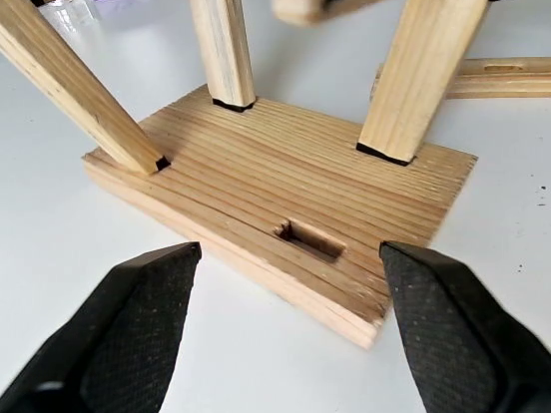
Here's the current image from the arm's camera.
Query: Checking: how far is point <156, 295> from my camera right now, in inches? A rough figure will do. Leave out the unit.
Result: 3
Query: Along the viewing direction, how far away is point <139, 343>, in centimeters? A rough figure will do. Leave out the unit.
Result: 6
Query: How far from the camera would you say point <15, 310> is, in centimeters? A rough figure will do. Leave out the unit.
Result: 18
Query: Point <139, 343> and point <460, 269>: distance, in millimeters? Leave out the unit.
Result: 73
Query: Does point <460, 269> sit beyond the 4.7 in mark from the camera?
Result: No
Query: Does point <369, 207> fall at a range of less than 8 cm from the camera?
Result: No
